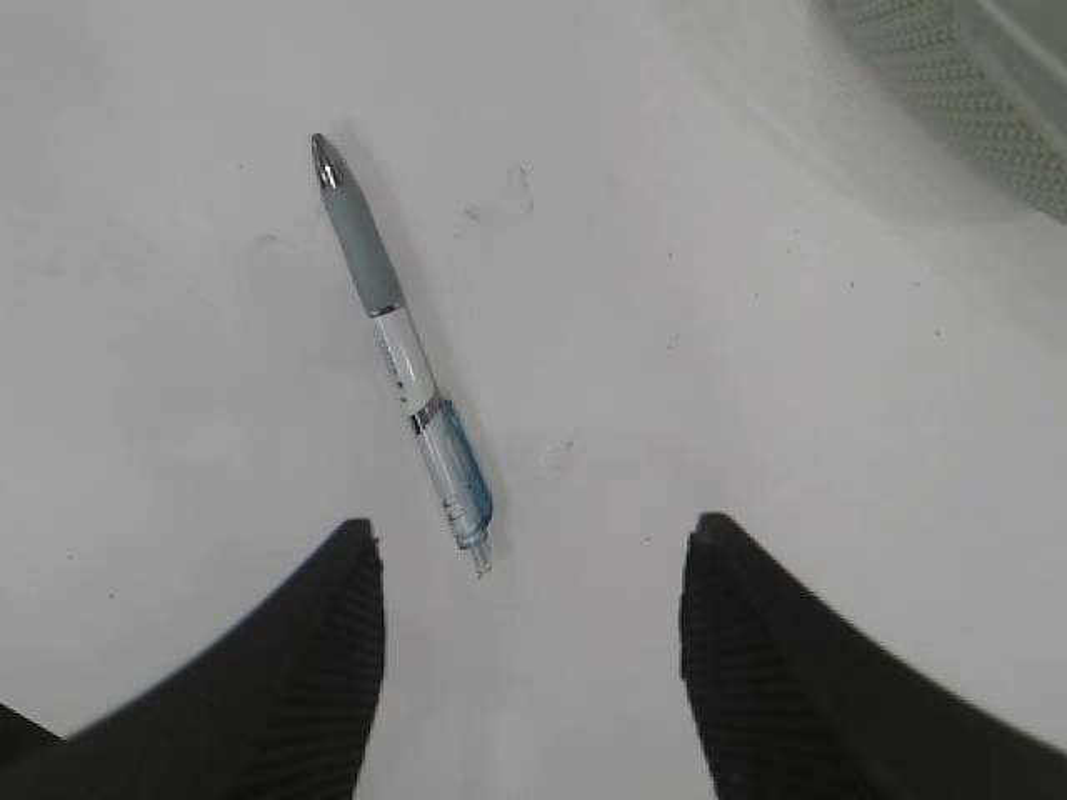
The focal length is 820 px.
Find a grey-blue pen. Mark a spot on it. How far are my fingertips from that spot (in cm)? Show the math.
Where the fingertips would meet: at (529, 540), depth ~ 12.1 cm
Grey-blue pen: at (450, 459), depth ~ 26.5 cm
Ahead = object depth - fingertip depth = 26.5 - 12.1 = 14.4 cm
Right of the fingertips ~ -2.7 cm
Down from the fingertips ~ 0.4 cm
Total distance = sqrt(ahead**2 + right**2 + down**2) = sqrt(14.4**2 + (-2.7)**2 + 0.4**2) = 14.7 cm
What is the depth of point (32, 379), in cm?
26.1
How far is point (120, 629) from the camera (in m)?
0.28
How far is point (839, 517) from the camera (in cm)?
28.6
